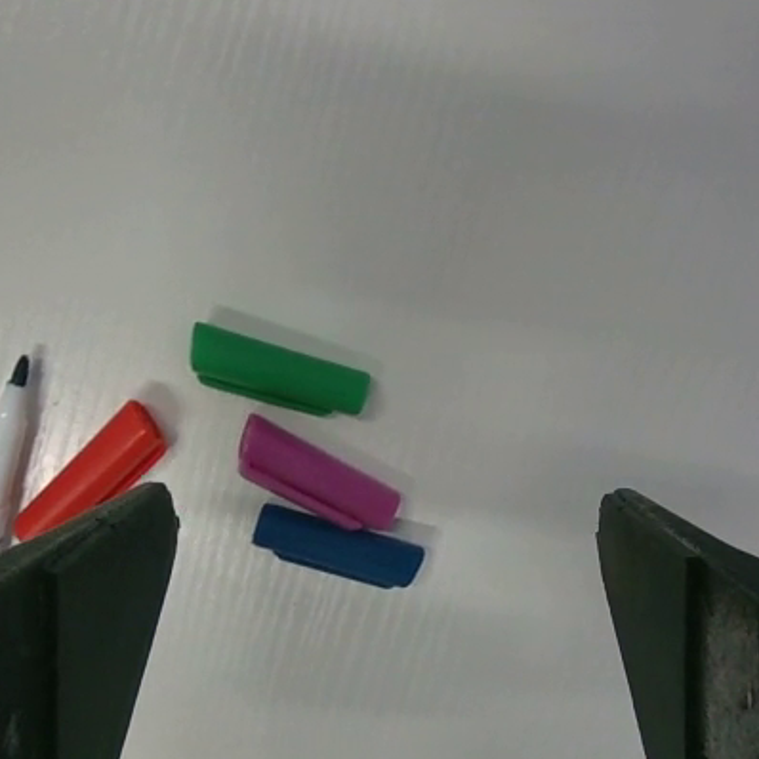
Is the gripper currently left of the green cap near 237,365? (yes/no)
No
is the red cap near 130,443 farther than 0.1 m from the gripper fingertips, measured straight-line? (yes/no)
No
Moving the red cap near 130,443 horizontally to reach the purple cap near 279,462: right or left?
right
